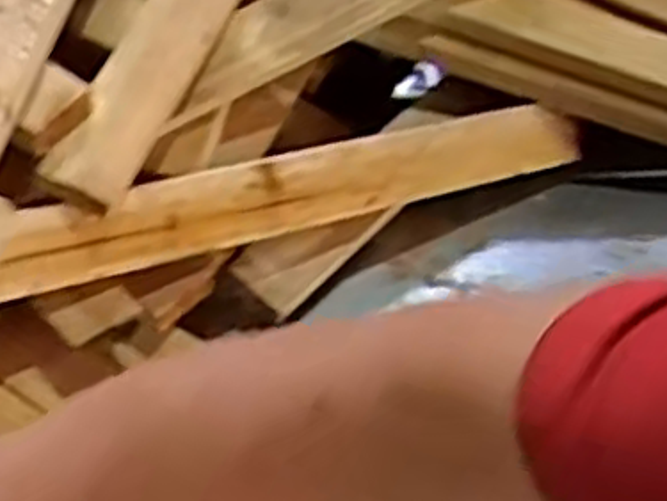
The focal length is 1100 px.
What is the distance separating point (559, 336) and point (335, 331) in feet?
0.281

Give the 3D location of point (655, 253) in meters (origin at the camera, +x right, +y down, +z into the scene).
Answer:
(0.245, 0.003, 0.893)

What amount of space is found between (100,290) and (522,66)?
39.1 centimetres

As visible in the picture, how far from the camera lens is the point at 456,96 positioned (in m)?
0.908

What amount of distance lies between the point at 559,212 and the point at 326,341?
0.557m

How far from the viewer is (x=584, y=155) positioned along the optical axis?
36.78 inches

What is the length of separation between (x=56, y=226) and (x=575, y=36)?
43.4cm

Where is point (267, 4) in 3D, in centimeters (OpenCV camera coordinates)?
(-4.9, -17.8, 81.1)

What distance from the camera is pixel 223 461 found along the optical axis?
0.386 metres

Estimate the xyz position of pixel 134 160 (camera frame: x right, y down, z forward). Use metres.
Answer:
(-0.132, -0.060, 0.723)

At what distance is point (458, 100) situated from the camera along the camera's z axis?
90.9 centimetres

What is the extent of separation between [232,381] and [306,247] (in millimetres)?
425

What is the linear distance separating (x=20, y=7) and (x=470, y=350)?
17.19 inches

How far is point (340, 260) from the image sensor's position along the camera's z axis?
820 mm

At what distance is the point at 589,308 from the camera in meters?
0.340

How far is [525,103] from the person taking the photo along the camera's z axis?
0.913 metres

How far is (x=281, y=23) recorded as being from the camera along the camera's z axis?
81.4 centimetres

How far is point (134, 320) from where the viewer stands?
686 millimetres
